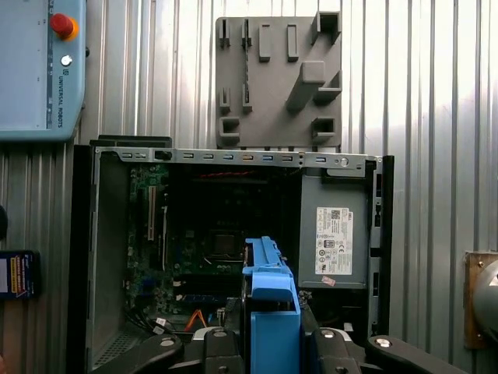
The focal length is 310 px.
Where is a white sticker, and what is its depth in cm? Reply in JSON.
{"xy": [334, 221], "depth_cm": 35.7}
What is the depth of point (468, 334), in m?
0.51
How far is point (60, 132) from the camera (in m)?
0.47
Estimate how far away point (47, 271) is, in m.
0.51
